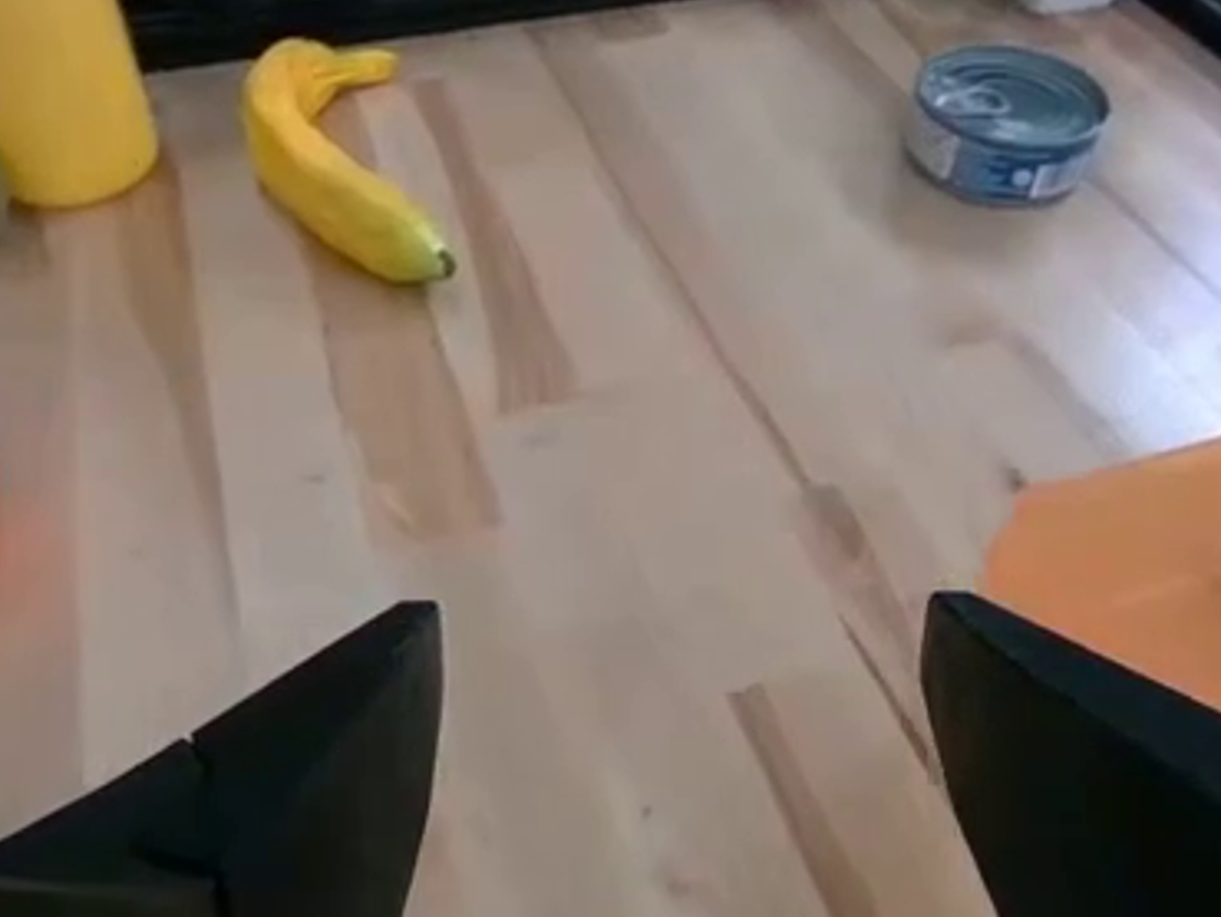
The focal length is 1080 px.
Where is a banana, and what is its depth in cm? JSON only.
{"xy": [328, 189], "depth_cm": 42.7}
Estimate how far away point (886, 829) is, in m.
0.29
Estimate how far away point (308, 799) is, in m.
0.07
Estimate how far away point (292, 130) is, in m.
0.44
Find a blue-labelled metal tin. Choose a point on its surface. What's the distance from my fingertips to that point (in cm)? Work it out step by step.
Where the fingertips would meet: pixel (709, 653), depth ≈ 10.9 cm
Blue-labelled metal tin: pixel (1011, 113), depth ≈ 47.1 cm
Forward = object depth - fingertip depth = 47.1 - 10.9 = 36.2 cm
Right of the fingertips ≈ 16.9 cm
Down from the fingertips ≈ -17.6 cm
Straight-line distance = sqrt(forward^2 + right^2 + down^2) = sqrt(36.2^2 + 16.9^2 + (-17.6)^2) = 43.7 cm
